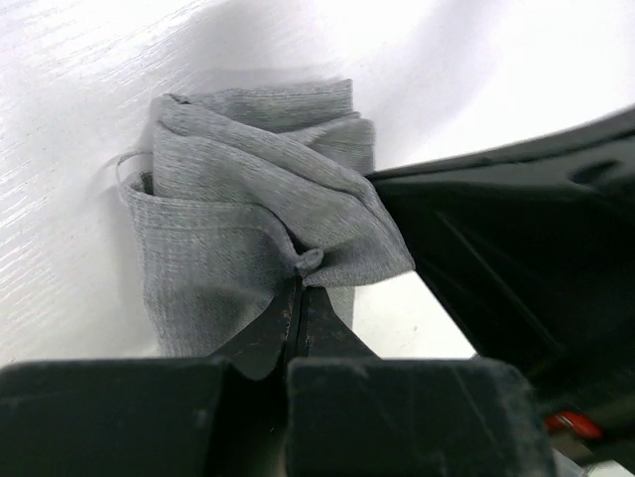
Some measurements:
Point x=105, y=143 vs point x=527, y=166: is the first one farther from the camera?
yes
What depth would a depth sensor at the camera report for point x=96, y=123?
4.5 inches
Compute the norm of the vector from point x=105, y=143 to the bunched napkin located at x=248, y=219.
1.9 inches
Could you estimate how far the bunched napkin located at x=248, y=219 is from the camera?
5.0 inches
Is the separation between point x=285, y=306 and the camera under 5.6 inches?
yes
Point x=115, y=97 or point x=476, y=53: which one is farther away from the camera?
point x=476, y=53
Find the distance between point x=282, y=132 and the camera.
5.5 inches
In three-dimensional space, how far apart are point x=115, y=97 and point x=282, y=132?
2.1 inches
